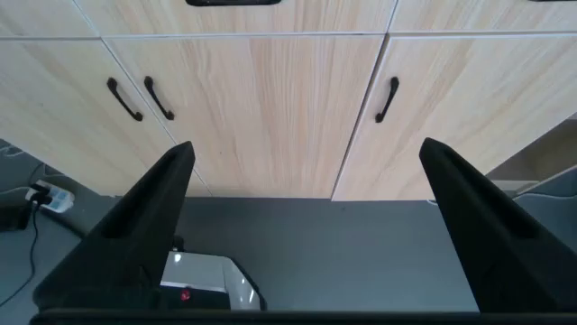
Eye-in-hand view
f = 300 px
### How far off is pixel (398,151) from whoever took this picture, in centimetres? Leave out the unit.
69.1

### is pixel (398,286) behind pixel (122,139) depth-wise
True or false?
True.

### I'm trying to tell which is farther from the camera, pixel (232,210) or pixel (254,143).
pixel (232,210)

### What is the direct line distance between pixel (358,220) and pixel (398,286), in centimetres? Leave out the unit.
24.8

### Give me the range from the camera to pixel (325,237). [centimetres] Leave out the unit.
103.4

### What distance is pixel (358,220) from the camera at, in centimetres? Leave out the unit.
107.2

